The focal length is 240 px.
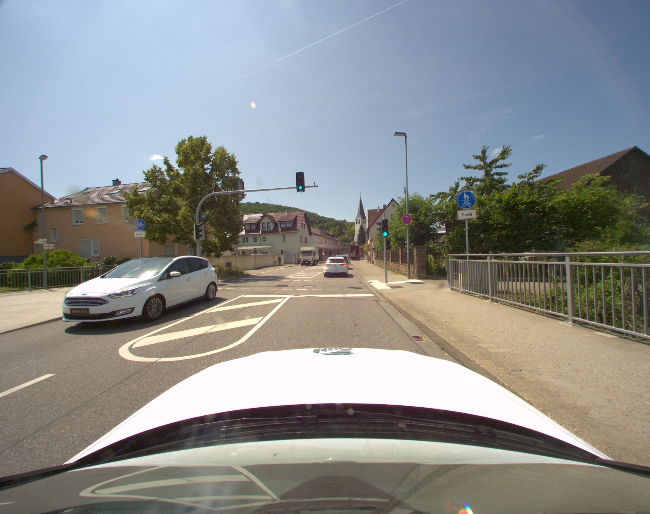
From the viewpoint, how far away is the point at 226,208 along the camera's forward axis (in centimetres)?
1794

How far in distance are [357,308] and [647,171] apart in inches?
1242

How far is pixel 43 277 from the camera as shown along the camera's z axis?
54.0ft

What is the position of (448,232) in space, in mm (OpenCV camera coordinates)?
(6805, -1324, 13950)

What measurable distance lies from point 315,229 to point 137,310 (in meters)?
64.3

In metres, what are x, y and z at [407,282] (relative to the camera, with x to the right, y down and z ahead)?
(3.88, 1.31, 12.08)

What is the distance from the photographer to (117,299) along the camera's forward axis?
5.67 meters

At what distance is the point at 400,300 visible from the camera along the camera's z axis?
738 cm

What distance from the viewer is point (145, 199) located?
16.4 m

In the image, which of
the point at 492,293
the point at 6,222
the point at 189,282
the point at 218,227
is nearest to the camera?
the point at 492,293

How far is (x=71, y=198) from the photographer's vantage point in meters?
23.9

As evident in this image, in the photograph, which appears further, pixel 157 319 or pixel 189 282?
pixel 189 282

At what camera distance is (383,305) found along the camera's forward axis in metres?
7.44

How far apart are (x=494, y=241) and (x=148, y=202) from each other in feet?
69.4

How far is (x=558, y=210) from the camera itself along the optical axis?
11.4m

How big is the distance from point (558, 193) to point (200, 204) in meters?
21.1

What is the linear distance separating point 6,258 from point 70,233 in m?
5.45

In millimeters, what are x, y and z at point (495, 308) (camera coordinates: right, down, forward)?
(3970, 1246, 5808)

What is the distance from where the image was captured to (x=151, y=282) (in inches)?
242

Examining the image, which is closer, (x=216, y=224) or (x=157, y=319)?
(x=157, y=319)

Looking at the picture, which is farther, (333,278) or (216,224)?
(216,224)

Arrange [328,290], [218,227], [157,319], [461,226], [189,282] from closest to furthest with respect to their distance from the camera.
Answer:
[157,319] < [189,282] < [328,290] < [461,226] < [218,227]

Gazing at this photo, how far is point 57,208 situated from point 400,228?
30.3 meters
